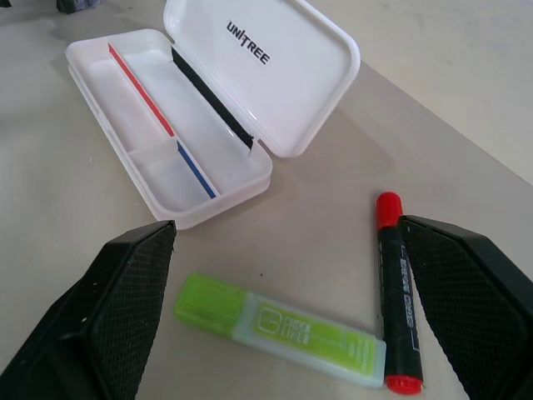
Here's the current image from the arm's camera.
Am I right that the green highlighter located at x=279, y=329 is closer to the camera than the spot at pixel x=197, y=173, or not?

yes

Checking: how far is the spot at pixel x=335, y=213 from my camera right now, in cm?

23.6cm

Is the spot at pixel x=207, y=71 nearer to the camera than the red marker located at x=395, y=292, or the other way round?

the red marker located at x=395, y=292

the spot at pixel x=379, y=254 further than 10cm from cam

yes

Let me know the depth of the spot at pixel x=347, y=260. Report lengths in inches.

8.4in

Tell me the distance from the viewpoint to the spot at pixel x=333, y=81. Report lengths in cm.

19.7cm

